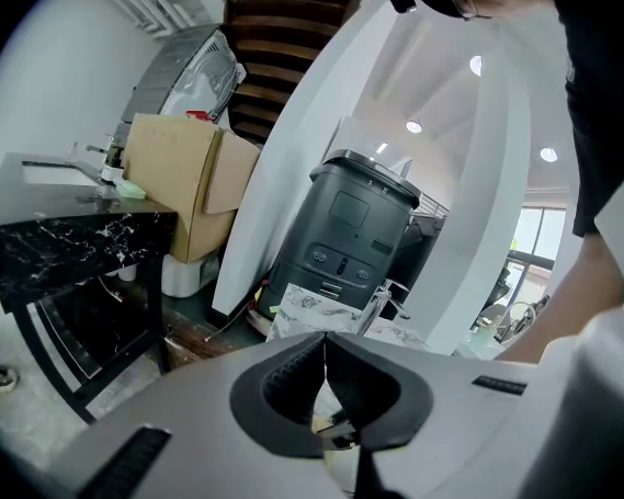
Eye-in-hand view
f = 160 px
- Report the depth value at the grey bin near [351, 242]. No need to be exact. Don't use digits.
- Seventy-three centimetres.
- Report the depth value at the spot at pixel [305, 112]. No need to be exact. Don't use digits.
- Fifty-six centimetres.
- Report the depth value at the spot at pixel [419, 193]. No need to be exact. Don't use digits.
- Sixty-five centimetres.
